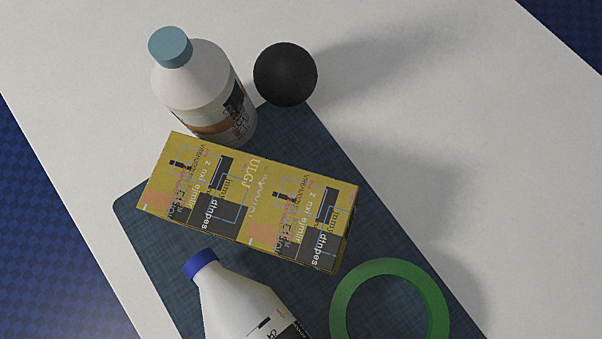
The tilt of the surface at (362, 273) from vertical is 90 degrees.
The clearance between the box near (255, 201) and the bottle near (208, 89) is 0.9cm.
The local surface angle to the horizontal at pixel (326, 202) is 0 degrees.
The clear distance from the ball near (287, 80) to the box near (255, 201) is 6.6cm.
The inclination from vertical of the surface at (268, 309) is 41 degrees.
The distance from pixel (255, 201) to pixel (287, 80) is 12.3cm.
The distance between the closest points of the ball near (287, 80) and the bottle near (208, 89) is 1.0cm.
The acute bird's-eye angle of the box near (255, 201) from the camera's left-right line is 19 degrees.
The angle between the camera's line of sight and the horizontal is 72 degrees.
